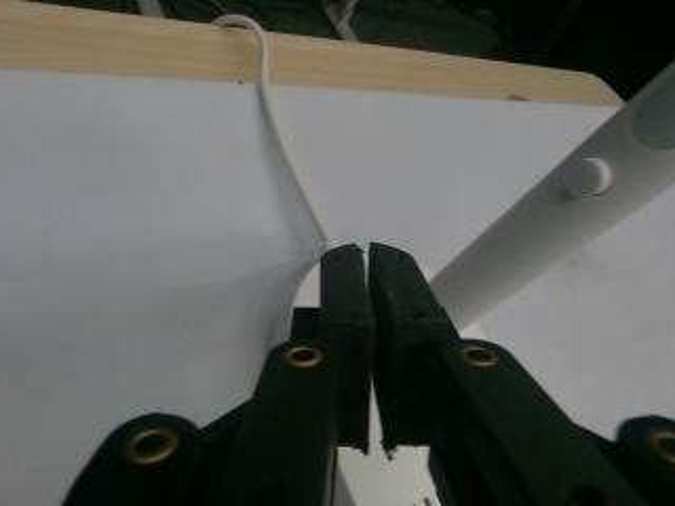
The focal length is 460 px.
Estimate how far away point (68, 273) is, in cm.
19.1
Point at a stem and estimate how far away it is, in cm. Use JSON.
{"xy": [549, 226], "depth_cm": 12.4}
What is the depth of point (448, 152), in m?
0.354
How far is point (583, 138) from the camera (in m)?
0.470
